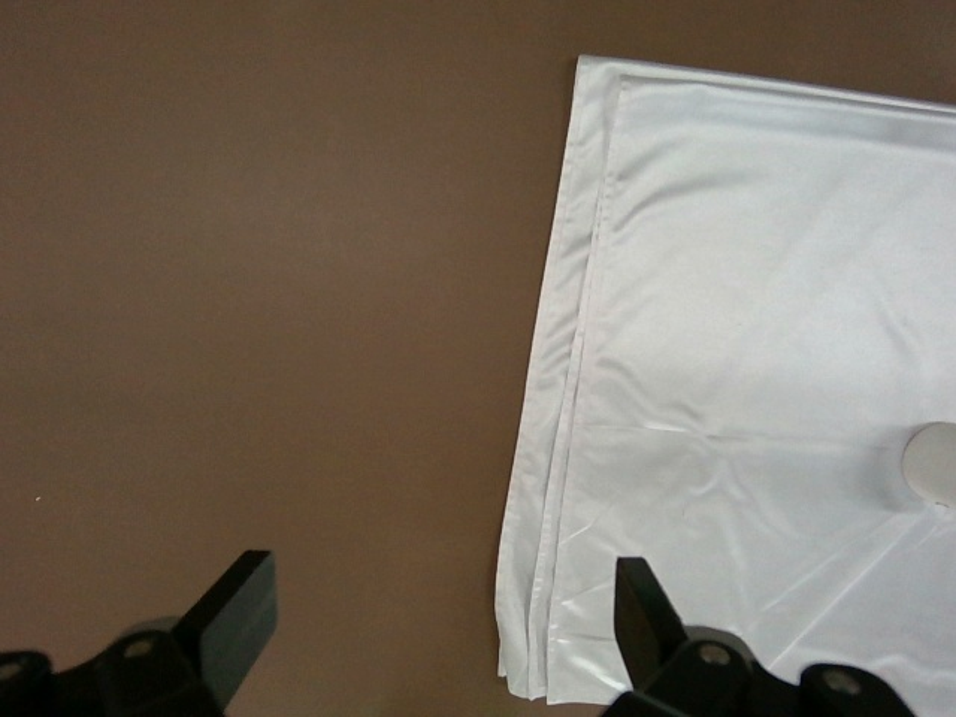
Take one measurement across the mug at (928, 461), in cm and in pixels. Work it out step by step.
Real span ≈ 8.0 cm
Edge pixels: (928, 424), (928, 499)
Span in pixels = 499 − 424 = 75 px
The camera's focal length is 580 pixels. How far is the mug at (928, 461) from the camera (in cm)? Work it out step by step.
Depth = focal length × real span / span in pixels = 580 × 8.0 / 75 = 61.9 cm
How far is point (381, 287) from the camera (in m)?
0.61
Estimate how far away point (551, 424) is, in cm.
62.3
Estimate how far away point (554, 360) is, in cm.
61.3
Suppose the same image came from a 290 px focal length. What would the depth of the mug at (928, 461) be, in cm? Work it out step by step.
Depth = focal length × real span / span in pixels = 290 × 8.0 / 75 = 30.9 cm
